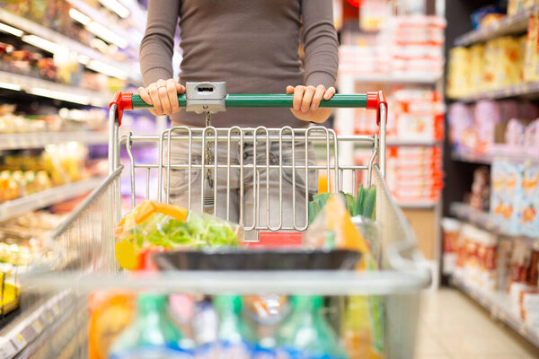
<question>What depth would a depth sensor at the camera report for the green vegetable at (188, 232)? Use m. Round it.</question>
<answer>Around 1.4 m</answer>
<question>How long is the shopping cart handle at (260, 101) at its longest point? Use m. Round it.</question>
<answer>Around 0.6 m</answer>
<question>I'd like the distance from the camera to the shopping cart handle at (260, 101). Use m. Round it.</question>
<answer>Around 1.6 m</answer>
